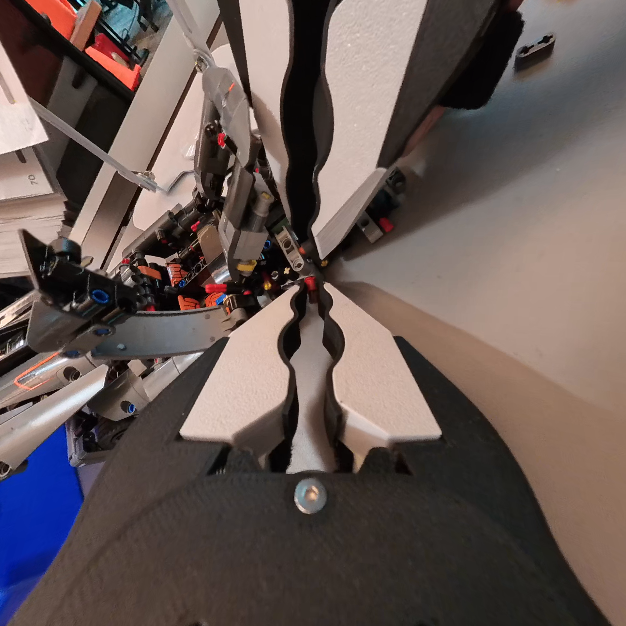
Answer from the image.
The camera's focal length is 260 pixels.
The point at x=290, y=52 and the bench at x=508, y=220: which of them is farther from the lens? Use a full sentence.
Between the point at x=290, y=52 and the bench at x=508, y=220, the one lying at greater depth is the bench at x=508, y=220.
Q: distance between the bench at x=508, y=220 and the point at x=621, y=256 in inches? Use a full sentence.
The vector from the bench at x=508, y=220 to the point at x=621, y=256 has a length of 1.6 inches.
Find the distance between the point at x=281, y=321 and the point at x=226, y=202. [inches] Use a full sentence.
A string stretched from the point at x=281, y=321 to the point at x=226, y=202 would measure 2.3 inches.
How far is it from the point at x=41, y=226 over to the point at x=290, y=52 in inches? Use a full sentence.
The actual distance between the point at x=41, y=226 and the point at x=290, y=52 is close to 5.2 inches.
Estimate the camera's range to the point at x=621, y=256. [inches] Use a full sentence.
The camera is separated from the point at x=621, y=256 by 3.9 inches.
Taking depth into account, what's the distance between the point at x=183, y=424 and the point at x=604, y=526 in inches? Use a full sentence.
The point at x=604, y=526 lies at a distance from the point at x=183, y=424 of about 5.4 inches.
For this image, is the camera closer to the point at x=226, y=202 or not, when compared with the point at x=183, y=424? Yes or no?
No.
